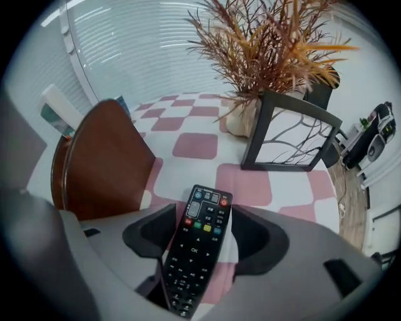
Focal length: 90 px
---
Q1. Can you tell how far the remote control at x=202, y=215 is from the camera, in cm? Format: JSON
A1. {"answer_cm": 8.6}

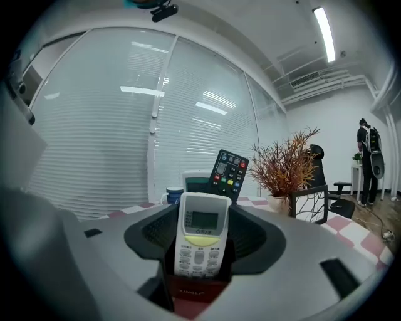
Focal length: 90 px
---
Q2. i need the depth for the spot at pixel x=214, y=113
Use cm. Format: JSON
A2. {"answer_cm": 73.1}

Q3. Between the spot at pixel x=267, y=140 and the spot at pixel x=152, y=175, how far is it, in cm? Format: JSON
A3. {"answer_cm": 140.1}

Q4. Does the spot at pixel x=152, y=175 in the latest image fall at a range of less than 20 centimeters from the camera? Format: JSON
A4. {"answer": false}

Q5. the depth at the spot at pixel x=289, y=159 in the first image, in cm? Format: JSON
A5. {"answer_cm": 12.1}

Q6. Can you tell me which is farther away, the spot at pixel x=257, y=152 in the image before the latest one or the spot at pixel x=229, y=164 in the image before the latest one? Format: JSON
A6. {"answer": "spot at pixel x=229, y=164 in the image before the latest one"}

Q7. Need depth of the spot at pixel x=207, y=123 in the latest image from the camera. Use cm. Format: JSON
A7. {"answer_cm": 68.7}

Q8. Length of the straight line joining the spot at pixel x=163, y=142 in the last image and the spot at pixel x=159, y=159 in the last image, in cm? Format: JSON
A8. {"answer_cm": 9.8}

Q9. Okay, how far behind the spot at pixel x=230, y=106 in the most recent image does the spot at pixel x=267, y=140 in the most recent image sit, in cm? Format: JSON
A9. {"answer_cm": 32.0}

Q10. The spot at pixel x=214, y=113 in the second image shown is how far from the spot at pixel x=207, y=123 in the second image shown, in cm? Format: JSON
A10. {"answer_cm": 12.8}

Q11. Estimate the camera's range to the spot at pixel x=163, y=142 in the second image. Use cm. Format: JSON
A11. {"answer_cm": 52.8}

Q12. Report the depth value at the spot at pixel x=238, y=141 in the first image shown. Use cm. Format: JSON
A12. {"answer_cm": 17.7}

